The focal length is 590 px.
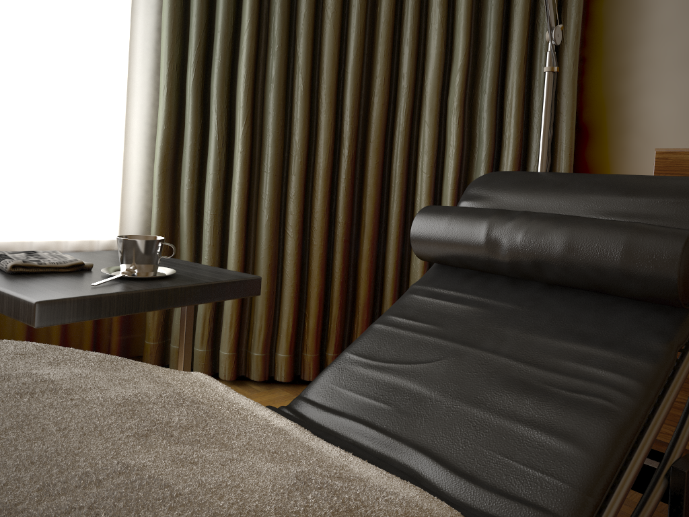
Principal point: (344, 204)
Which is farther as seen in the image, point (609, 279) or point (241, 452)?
point (609, 279)

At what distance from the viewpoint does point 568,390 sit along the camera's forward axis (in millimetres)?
928

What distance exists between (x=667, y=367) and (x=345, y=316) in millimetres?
1438

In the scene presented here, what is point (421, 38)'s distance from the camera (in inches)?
87.1

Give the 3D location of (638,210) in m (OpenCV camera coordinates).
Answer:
(0.56, 0.01, 1.14)

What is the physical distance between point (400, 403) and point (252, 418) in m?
0.36

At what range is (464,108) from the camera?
2186mm

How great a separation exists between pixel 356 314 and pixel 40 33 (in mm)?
1439

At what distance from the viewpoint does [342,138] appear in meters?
2.15

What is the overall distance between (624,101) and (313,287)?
4.35 feet

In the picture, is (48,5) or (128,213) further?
(128,213)

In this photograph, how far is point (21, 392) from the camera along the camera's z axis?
1.91 feet

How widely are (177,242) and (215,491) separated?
187 centimetres

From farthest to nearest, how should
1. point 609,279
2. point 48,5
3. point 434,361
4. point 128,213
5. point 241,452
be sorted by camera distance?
point 128,213 > point 48,5 > point 434,361 > point 609,279 > point 241,452

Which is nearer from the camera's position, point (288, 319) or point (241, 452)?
point (241, 452)

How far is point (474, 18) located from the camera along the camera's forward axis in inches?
85.9

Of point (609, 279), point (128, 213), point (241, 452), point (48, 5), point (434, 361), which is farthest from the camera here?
point (128, 213)

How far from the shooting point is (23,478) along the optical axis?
1.40 ft

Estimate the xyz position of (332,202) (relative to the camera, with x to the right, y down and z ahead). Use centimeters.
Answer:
(-5, -1, 222)

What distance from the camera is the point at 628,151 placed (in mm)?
2161

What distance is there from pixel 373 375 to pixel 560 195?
55cm

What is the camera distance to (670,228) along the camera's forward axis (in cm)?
99

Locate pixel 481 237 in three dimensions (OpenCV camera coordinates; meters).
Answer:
(0.28, 0.06, 1.19)
